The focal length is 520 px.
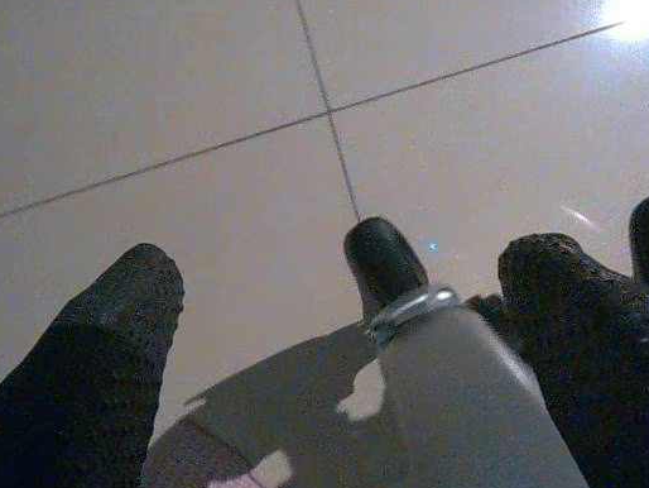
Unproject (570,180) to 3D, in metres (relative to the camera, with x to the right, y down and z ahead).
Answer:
(0.285, -0.074, 0.604)

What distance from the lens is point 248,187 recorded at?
25.06 inches

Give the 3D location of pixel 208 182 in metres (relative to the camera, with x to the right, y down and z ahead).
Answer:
(-0.146, -0.078, 0.639)

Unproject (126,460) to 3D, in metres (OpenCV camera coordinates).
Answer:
(-0.027, 0.030, 0.070)

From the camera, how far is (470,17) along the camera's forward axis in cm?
60.9

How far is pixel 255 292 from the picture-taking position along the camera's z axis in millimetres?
634

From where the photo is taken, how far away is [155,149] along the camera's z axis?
64.8 cm

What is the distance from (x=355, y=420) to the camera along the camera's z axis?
2.027 ft

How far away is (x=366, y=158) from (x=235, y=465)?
40.5cm

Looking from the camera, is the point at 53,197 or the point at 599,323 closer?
the point at 599,323

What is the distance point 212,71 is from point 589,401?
2.089 ft

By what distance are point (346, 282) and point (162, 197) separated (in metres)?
0.258

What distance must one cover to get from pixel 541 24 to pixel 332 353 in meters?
0.462

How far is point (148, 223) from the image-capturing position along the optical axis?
25.49 inches

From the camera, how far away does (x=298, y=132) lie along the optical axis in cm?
63.0

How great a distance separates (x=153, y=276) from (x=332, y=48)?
590 mm

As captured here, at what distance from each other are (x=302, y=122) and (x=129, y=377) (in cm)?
58.3

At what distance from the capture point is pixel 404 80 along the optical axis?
61.8cm

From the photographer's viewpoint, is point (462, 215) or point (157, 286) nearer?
point (157, 286)

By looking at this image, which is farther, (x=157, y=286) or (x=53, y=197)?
(x=53, y=197)

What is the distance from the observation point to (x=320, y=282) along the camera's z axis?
2.058ft
